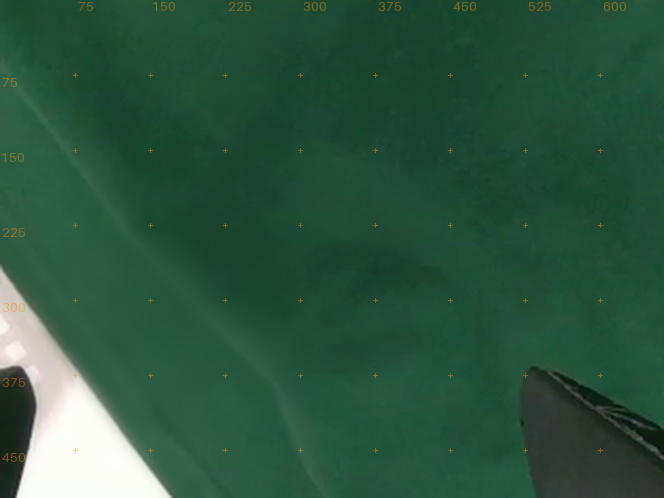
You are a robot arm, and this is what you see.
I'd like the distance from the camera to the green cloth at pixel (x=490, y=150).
20.2 cm
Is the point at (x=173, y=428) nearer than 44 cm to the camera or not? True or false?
true
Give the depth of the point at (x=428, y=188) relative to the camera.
21.2 cm
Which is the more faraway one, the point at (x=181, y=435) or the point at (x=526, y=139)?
the point at (x=181, y=435)
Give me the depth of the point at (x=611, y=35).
18.1 cm
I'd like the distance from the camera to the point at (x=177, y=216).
24.9 cm
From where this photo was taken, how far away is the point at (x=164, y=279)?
26.2 cm
